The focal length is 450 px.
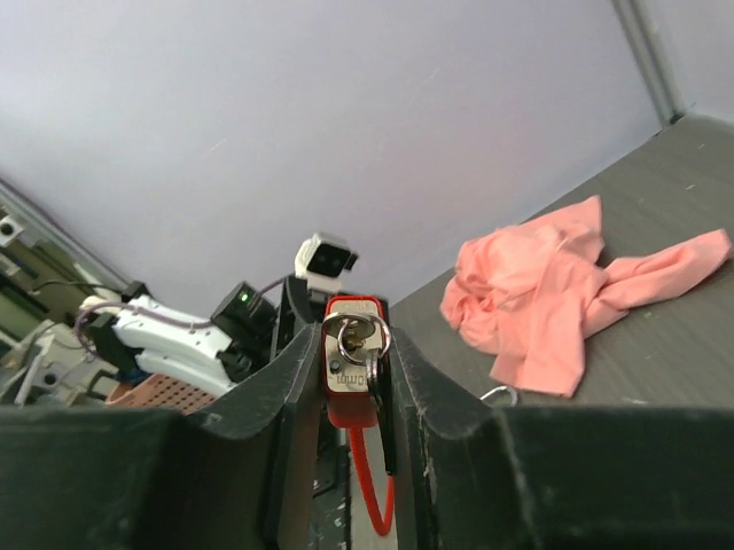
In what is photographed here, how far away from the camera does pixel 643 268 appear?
0.532 meters

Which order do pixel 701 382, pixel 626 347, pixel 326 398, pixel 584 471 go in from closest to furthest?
pixel 584 471 → pixel 326 398 → pixel 701 382 → pixel 626 347

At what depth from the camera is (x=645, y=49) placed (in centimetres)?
72.2

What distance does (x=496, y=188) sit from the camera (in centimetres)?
85.2

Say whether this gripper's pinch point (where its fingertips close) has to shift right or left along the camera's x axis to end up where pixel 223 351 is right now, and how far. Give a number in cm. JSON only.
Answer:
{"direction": "left", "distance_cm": 17.2}

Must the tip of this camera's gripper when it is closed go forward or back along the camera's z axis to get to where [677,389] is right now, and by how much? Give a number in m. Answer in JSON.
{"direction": "forward", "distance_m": 0.294}

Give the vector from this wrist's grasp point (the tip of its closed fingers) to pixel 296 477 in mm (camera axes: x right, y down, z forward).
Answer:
(-10, 20, -63)

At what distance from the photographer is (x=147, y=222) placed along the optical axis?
87.1cm

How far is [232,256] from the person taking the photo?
0.911 metres

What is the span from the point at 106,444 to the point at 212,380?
64.7cm

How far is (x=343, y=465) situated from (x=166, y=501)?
0.679 meters

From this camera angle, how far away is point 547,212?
0.794 metres

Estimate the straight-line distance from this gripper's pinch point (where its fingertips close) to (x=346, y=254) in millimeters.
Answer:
352

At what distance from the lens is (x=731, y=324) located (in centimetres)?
45.4

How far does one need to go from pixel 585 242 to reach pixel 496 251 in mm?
119

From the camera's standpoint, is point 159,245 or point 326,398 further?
point 159,245

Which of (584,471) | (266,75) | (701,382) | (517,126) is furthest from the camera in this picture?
(517,126)

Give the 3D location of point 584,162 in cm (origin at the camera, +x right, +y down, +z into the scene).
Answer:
(41.5, -21.9, 83.1)

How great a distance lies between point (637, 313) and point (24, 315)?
466.3 cm

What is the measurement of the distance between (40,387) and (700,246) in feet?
3.696

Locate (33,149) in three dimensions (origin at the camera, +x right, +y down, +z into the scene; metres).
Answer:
(-0.584, -0.233, 0.795)

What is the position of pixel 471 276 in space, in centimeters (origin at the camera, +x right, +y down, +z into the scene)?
(17.0, -0.5, 69.3)

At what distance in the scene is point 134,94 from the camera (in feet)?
2.472

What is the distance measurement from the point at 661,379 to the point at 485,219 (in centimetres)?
48.2

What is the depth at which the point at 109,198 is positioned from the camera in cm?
84.4

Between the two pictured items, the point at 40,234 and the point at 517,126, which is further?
the point at 40,234

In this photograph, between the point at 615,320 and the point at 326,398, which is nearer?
the point at 326,398
